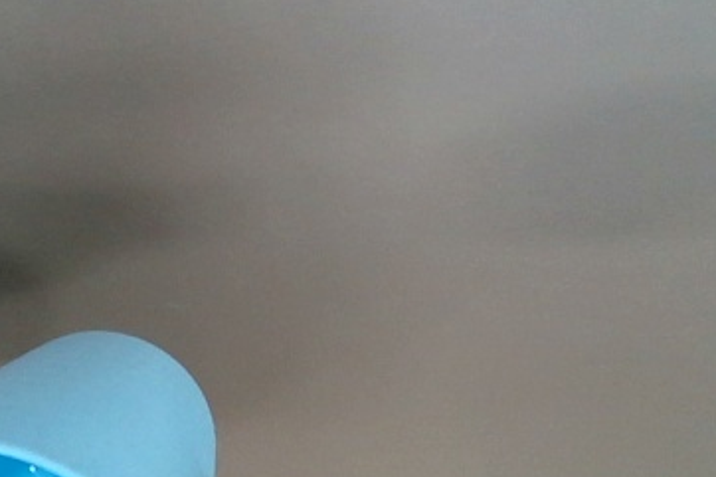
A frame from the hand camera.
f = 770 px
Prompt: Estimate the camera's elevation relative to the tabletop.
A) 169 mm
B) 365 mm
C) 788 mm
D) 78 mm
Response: B)

